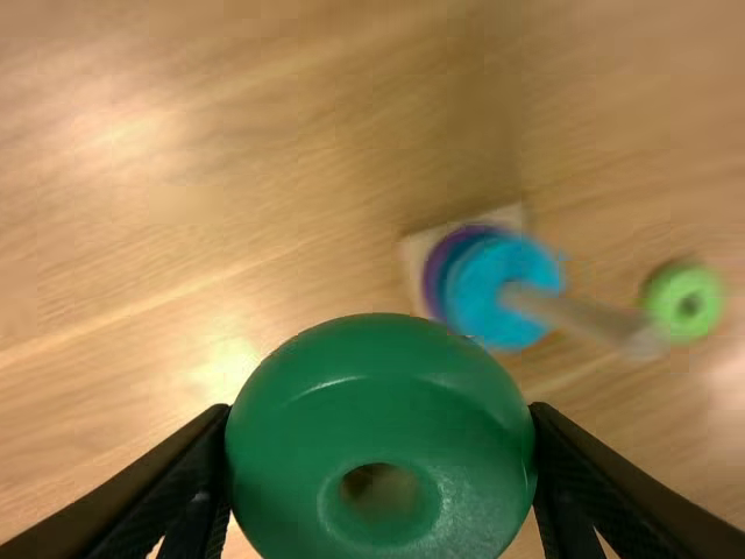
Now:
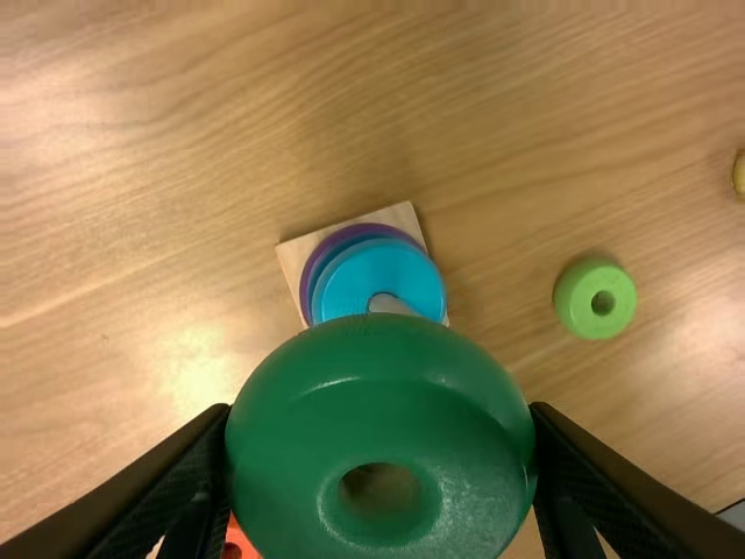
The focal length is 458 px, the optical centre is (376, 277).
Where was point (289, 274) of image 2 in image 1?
[409, 268]
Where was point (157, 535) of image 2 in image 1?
on the gripper
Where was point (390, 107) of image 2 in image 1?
[503, 118]
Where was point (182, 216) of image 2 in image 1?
[316, 209]
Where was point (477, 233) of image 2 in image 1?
[575, 235]
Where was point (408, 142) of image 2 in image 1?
[517, 150]
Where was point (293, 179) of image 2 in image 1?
[414, 180]
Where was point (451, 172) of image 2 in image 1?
[554, 179]
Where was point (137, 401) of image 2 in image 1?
hidden
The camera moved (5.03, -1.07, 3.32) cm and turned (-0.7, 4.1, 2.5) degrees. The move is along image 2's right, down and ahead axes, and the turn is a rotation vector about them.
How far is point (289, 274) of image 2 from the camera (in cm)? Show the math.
In image 1: (409, 268)
Lens distortion: small
Corrected for the turn = (409, 268) rotated by (0.7, -4.1, -2.5) degrees = (376, 262)
Parallax in x = 376 - 289 = 87 px
Pixels from centre = 376 - 376 = 0 px
Depth = (focal length * move right - pixels from centre * move ahead) / parallax = (458 * 5.03 - 0 * 3.32) / 87 = (2303.74 - 0) / 87 = 2303.74 / 87 = 26.5 cm
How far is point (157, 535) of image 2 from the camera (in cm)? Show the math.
In image 1: it moves with the camera, so can't triangulate
Estimated depth ≈ 5.5 cm
